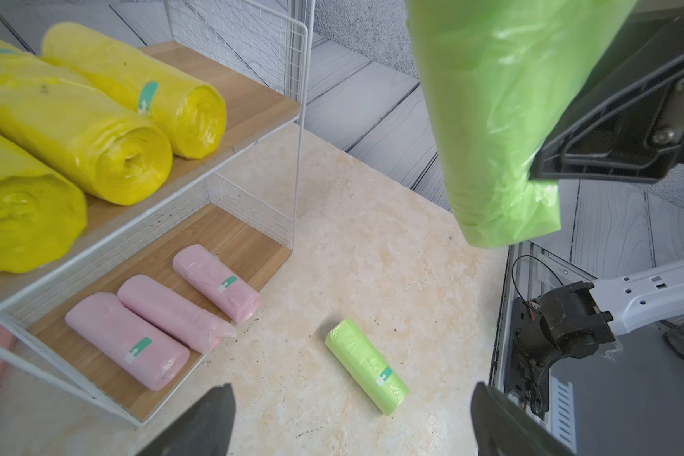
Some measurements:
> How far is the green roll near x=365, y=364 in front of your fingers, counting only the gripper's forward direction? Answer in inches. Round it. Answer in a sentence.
The approach-axis offset between the TCP and the green roll near x=365, y=364 is 7 inches.
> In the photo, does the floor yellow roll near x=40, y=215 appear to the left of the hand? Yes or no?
yes
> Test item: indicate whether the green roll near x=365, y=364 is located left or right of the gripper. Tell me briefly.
The green roll near x=365, y=364 lies to the gripper's right.
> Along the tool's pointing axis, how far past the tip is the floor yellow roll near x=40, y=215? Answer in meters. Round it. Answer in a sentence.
The forward offset of the floor yellow roll near x=40, y=215 from the gripper's fingertips along the gripper's axis is 0.06 meters.
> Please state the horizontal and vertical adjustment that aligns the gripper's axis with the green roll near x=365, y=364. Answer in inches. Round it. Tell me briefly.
Go 1 inch to the right and 8 inches down.
